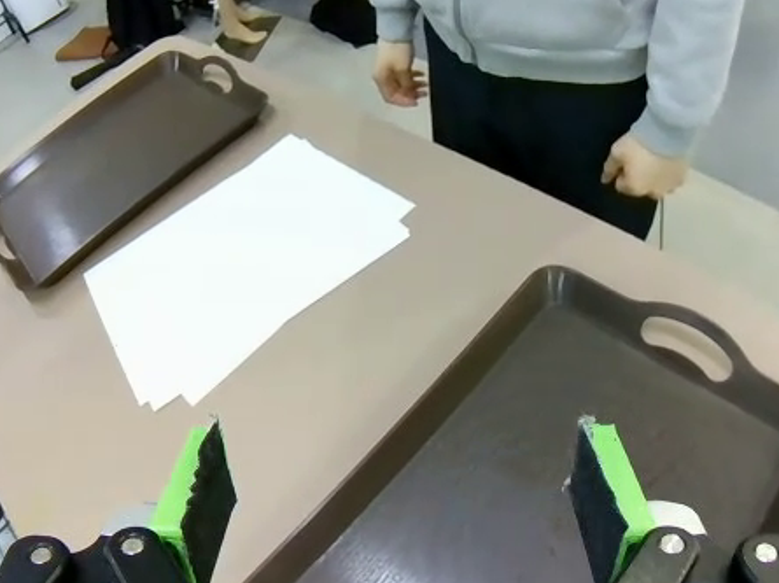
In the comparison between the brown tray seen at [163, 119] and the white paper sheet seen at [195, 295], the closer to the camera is the white paper sheet.
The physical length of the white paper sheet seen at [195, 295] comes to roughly 32.6cm.
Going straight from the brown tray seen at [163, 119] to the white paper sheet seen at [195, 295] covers 33.6cm.
